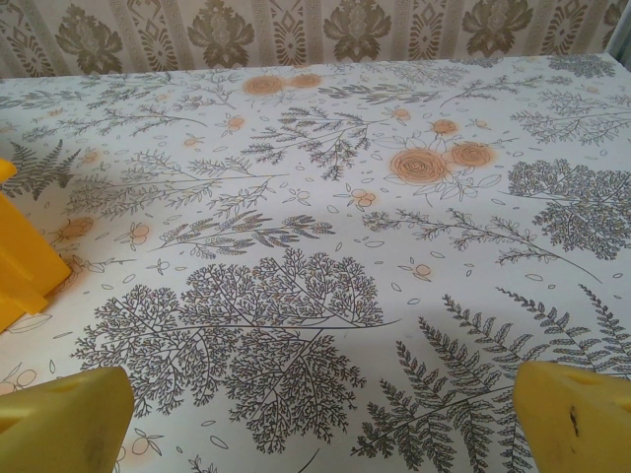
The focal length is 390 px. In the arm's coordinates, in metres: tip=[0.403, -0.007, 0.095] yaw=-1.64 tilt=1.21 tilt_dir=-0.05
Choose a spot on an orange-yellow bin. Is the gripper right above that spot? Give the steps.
Orange-yellow bin: pixel (32, 268)
Going straight down, the gripper lands at: (333, 468)
Error right in the picture: about -0.148 m
Error up in the picture: about 0.084 m
Picture right, in the arm's axes = (cos(yaw), sin(yaw)) = (cos(-1.64), sin(-1.64)) = (-0.069, -0.998)
Picture up, in the arm's axes = (-sin(yaw), cos(yaw)) = (0.998, -0.069)
Move = error right * picture right + error up * picture up = -0.148 * (-0.069, -0.998) + 0.084 * (0.998, -0.069) = (0.094, 0.142) m
Goal = tip + move = (0.403, -0.007) + (0.094, 0.142) = (0.497, 0.135) m
Length of the move = sqrt(0.094^2 + 0.142^2) = 0.170 m
Lined up (within 0.02 m)? 0.170 >= 0.02, so no
